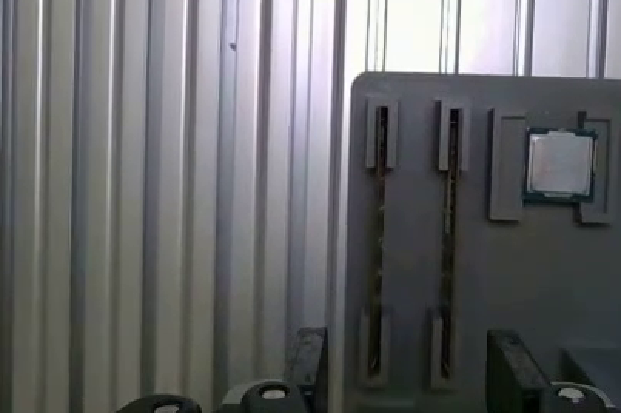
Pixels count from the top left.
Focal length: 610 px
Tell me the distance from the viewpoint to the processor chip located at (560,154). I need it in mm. 306 mm.
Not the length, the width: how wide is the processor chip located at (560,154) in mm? 34 mm.
